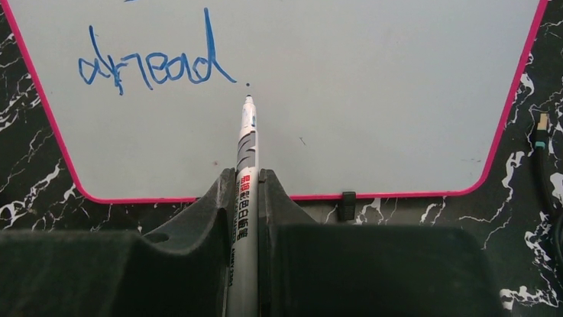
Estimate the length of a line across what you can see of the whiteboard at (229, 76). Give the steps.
True span ≈ 41.1 cm
Endpoints: (33, 76), (519, 76)
Span in pixels = 519 - 33 = 486 px
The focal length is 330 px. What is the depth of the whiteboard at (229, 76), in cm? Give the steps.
Depth = focal length * true span / span in pixels = 330 * 41.1 / 486 = 27.9 cm
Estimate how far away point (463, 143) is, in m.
0.308
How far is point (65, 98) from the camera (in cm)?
29.1
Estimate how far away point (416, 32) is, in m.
0.258
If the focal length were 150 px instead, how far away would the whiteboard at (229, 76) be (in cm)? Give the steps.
Depth = focal length * true span / span in pixels = 150 * 41.1 / 486 = 12.7 cm
